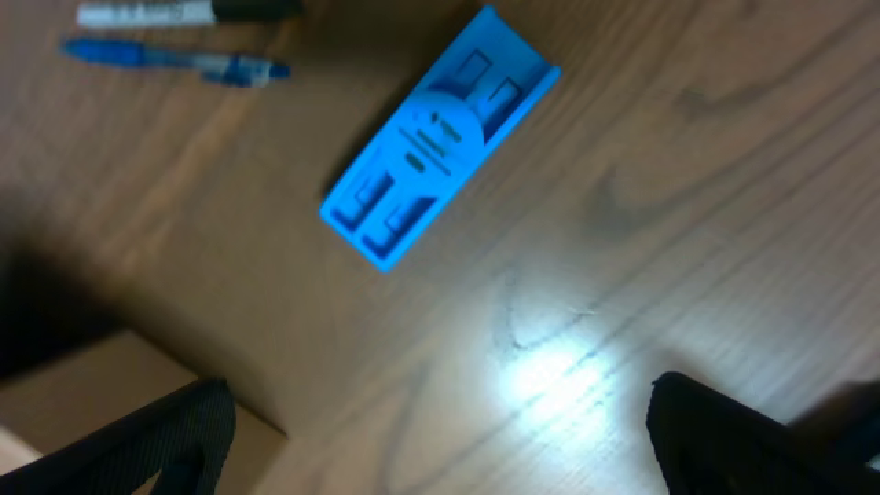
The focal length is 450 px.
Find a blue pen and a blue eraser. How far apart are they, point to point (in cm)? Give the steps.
Blue pen: at (237, 70), depth: about 25.3 cm
Blue eraser: at (490, 77), depth: about 23.8 cm
Difference in the image plane: about 14.3 cm
Depth difference = 25.3 - 23.8 = 1.5 cm
Straight-line distance = sqrt(difference in the image plane^2 + depth difference^2) = sqrt(14.3^2 + 1.5^2) = 14.4 cm
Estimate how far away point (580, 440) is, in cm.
27.9
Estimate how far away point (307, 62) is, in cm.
25.6
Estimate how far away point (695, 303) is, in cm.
25.7
